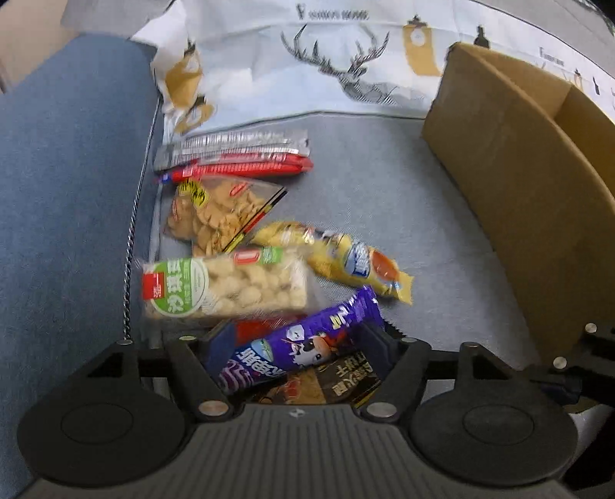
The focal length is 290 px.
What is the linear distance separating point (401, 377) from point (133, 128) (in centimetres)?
28.3

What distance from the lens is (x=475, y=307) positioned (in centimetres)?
19.8

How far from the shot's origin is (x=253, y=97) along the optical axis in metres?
0.331

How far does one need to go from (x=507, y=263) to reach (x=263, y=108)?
31.7cm

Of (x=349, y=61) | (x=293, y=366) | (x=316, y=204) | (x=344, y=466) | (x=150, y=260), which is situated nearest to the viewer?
(x=344, y=466)

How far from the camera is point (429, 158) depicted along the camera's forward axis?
0.284m

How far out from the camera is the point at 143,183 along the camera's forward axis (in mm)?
234

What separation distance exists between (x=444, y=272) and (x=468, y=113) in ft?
0.515

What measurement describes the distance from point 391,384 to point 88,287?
15.1 cm

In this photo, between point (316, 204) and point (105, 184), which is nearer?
point (105, 184)

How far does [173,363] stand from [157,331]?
0.129 m

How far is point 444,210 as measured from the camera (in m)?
0.247

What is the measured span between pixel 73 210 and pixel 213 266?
0.094 meters

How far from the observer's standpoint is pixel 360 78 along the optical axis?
37.6 cm

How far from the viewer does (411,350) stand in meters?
0.090

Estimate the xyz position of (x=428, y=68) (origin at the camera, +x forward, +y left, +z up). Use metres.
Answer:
(0.393, -0.232, 0.341)

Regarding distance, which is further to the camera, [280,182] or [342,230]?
[280,182]

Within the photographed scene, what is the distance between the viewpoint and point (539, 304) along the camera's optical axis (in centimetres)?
17.4

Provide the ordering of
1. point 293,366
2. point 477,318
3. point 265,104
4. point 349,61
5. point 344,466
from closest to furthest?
point 344,466, point 293,366, point 477,318, point 265,104, point 349,61

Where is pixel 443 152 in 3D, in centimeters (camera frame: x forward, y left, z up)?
(27.3, -16.0, 11.7)

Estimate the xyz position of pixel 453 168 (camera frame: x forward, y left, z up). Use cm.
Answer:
(26.3, -16.5, 9.5)

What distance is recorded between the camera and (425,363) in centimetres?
8.2
